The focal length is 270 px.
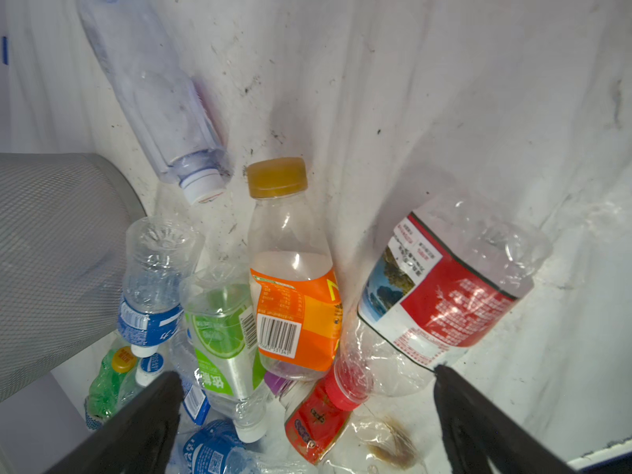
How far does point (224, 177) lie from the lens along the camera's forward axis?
0.777ft

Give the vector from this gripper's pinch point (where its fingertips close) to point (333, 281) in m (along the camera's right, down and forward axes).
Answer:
(0.018, -0.018, 0.095)

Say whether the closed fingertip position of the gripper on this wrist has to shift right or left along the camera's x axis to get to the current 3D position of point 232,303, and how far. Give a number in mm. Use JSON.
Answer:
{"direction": "left", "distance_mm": 63}

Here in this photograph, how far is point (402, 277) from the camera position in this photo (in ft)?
0.473

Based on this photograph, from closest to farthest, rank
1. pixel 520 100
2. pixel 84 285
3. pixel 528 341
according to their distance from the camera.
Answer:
1. pixel 520 100
2. pixel 528 341
3. pixel 84 285

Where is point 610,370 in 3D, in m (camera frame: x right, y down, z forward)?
(0.163, 0.069, 0.157)

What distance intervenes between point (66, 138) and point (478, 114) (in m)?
0.465

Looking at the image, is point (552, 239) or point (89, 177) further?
point (89, 177)

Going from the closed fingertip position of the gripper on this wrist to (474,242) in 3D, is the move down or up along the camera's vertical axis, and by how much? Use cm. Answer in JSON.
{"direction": "up", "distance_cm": 4.5}

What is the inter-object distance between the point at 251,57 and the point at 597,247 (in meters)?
0.240

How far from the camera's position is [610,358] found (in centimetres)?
15.5

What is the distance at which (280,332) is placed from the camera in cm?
20.8

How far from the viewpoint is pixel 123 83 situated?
193mm

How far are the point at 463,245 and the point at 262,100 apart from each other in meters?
0.167

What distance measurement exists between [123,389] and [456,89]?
0.457 meters

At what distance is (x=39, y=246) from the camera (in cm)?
21.7

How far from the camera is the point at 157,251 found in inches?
9.88

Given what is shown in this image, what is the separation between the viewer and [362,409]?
0.242 metres

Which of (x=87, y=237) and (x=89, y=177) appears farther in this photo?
(x=89, y=177)

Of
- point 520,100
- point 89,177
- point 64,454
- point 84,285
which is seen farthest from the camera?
point 64,454

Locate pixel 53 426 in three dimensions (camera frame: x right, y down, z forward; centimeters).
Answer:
(-61.7, 41.6, 60.8)

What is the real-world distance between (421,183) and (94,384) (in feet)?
1.827

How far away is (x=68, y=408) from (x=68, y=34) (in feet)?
2.553

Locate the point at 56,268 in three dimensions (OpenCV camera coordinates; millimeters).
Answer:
(-230, 26, 226)

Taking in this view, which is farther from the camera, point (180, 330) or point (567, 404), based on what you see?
point (180, 330)

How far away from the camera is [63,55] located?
293mm

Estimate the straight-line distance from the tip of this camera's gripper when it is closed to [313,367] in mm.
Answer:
110
